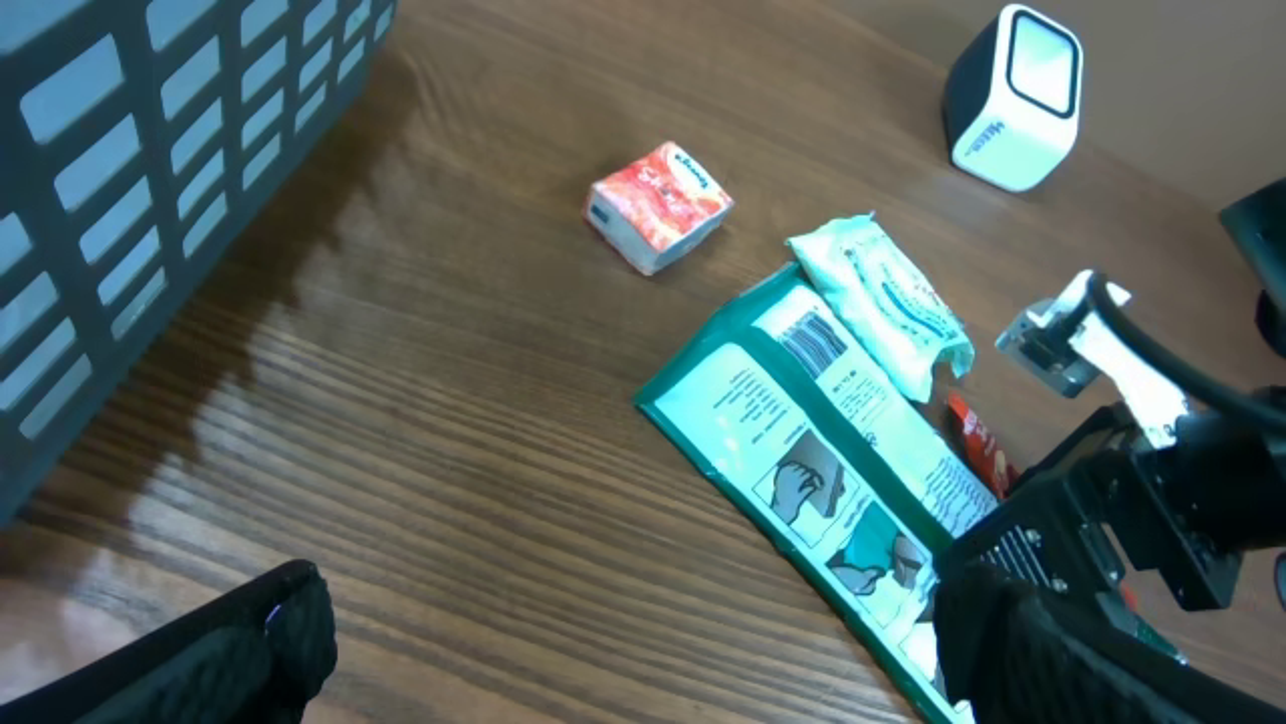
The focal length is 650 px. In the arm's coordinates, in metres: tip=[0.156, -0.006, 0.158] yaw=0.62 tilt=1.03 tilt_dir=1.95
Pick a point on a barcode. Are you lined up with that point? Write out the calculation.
Barcode: pixel (810, 338)
Where the gripper would land if it went straight down: (466, 681)
Error right in the picture ≈ 0.160 m
Error up in the picture ≈ 0.174 m
Picture right, in the arm's axes = (cos(yaw), sin(yaw)) = (cos(0.62), sin(0.62)) = (0.814, 0.581)
Picture up, in the arm's axes = (-sin(yaw), cos(yaw)) = (-0.581, 0.814)
Move = error right * picture right + error up * picture up = 0.160 * (0.814, 0.581) + 0.174 * (-0.581, 0.814) = (0.029, 0.235) m
Goal = tip + move = (0.156, -0.006) + (0.029, 0.235) = (0.185, 0.229) m
Distance to move = sqrt(0.029^2 + 0.235^2) = 0.237 m
Lined up (within 0.02 m)? 0.237 >= 0.02, so no
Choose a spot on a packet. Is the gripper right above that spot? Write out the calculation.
Packet: pixel (887, 302)
Where the gripper would land if it went straight down: (466, 681)
Error right in the picture ≈ 0.213 m
Error up in the picture ≈ 0.207 m
Picture right, in the arm's axes = (cos(yaw), sin(yaw)) = (cos(0.62), sin(0.62)) = (0.814, 0.581)
Picture up, in the arm's axes = (-sin(yaw), cos(yaw)) = (-0.581, 0.814)
Move = error right * picture right + error up * picture up = 0.213 * (0.814, 0.581) + 0.207 * (-0.581, 0.814) = (0.053, 0.292) m
Goal = tip + move = (0.156, -0.006) + (0.053, 0.292) = (0.209, 0.286) m
Distance to move = sqrt(0.053^2 + 0.292^2) = 0.297 m
Lined up (within 0.02 m)? 0.297 >= 0.02, so no
